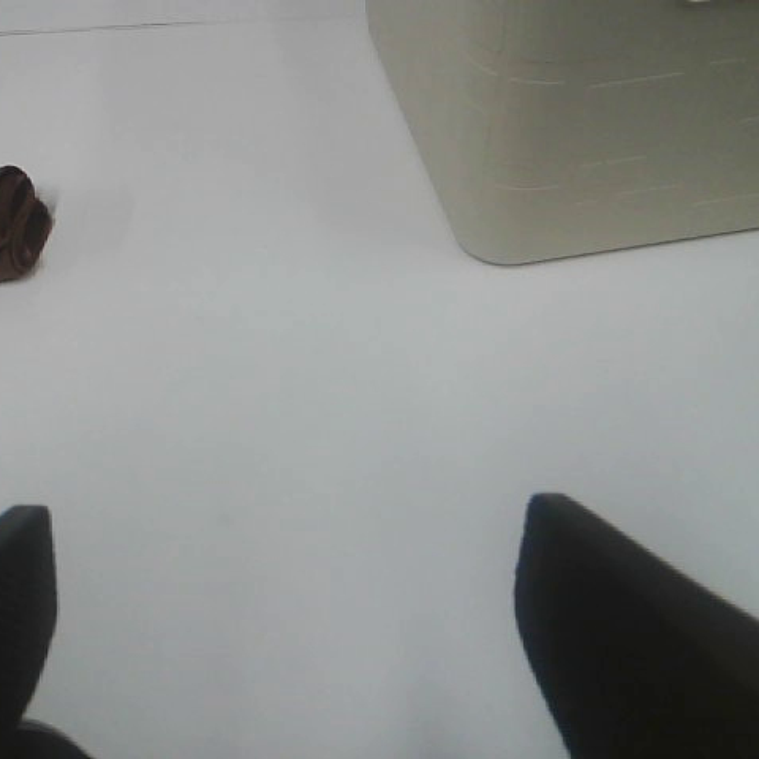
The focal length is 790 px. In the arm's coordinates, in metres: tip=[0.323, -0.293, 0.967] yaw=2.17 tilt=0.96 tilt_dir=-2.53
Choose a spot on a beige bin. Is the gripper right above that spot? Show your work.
Beige bin: pixel (581, 128)
Where the gripper would land: below the image
Error right in the image ≈ 0.155 m
Error up in the image ≈ 0.275 m
Image right, in the arm's axes = (cos(yaw), sin(yaw)) = (cos(2.17), sin(2.17)) = (-0.564, 0.826)
Image up, in the arm's axes = (-sin(yaw), cos(yaw)) = (-0.826, -0.564)
Move = error right × image right + error up × image up = 0.155 × (-0.564, 0.826) + 0.275 × (-0.826, -0.564) = (-0.315, -0.027) m
Goal = tip + move = (0.323, -0.293) + (-0.315, -0.027) = (0.008, -0.320) m
Distance to move = √((-0.315)² + (-0.027)²) = 0.316 m
Lined up (within 0.02 m)? 0.316 ≥ 0.02, so no
